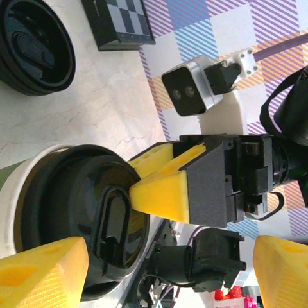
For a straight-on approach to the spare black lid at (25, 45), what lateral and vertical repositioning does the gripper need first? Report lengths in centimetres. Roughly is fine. Left: 14 cm, up: 6 cm
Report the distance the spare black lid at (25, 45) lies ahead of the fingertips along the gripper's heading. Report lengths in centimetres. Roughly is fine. Roughly 19 cm
